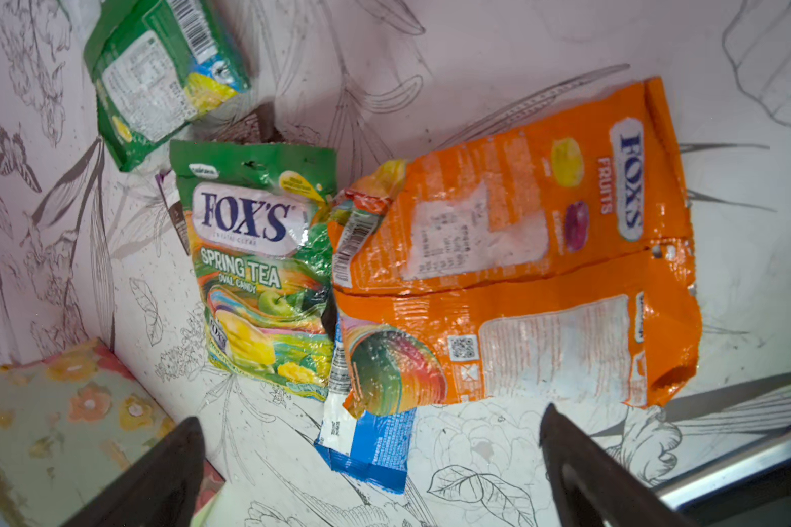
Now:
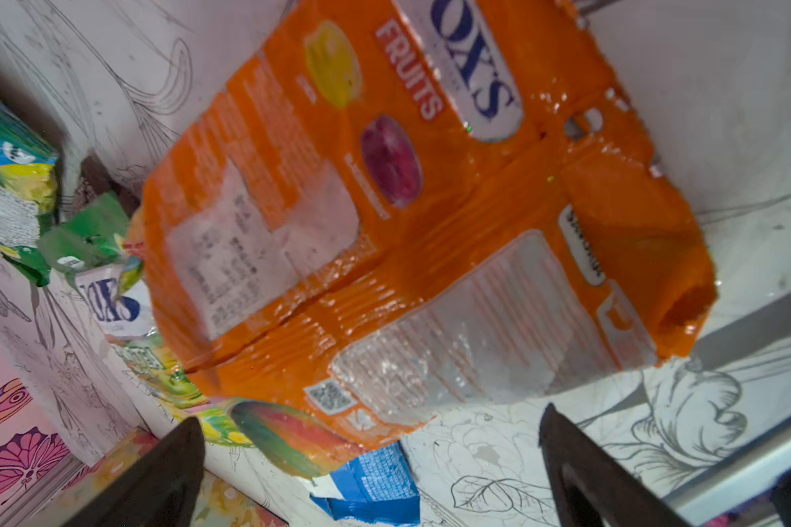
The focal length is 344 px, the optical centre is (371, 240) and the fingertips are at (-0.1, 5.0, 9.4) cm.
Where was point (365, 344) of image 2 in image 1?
[509, 321]
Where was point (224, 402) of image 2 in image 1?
[366, 327]
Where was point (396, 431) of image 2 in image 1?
[477, 391]
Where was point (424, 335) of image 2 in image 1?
[547, 329]
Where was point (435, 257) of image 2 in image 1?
[575, 287]
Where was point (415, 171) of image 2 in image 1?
[584, 236]
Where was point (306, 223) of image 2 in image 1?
[514, 236]
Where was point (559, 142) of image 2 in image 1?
[652, 255]
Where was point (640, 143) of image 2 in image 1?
[689, 274]
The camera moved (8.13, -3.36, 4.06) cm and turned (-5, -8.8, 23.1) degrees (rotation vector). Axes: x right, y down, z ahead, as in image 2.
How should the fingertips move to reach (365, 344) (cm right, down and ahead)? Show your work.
Same point in image 1: (509, 321)
Lens distortion: small
Without the rotation = (509, 321) rotated by (5, 8.8, -23.1) degrees = (589, 220)
Disparity in x = 589 − 365 = 224 px
Pixels from centre = 589 − 371 = 218 px
Depth = (focal length × move right − pixels from centre × move ahead) / disparity = (344 × 8.13 − 218 × 4.06) / 224 = (2796.72 − 885.08) / 224 = 1911.64 / 224 = 8.5 cm
Right of the camera ≈ -0.1 cm
Down from the camera ≈ 2.4 cm
From the fingertips = (right, down, depth) − fingertips = (-0.1, 2.4, 8.5) − (-0.1, 5.0, 9.4) = (0.0, -2.6, -0.9) cm
Between the fingers? no
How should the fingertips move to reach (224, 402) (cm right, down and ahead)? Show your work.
Same point in image 1: (366, 327)
Lens distortion: small
Without the rotation = (366, 327) rotated by (5, 8.8, -23.1) degrees = (446, 282)
Disparity in x = 446 − 224 = 222 px
Pixels from centre = 446 − 371 = 75 px
Depth = (focal length × move right − pixels from centre × move ahead) / disparity = (344 × 8.13 − 75 × 4.06) / 222 = (2796.72 − 304.5) / 222 = 2492.22 / 222 = 11.2 cm
Right of the camera ≈ -4.8 cm
Down from the camera ≈ 5.0 cm
From the fingertips = (right, down, depth) − fingertips = (-4.8, 5.0, 11.2) − (-0.1, 5.0, 9.4) = (-4.7, 0.0, 1.8) cm
Between the fingers? no
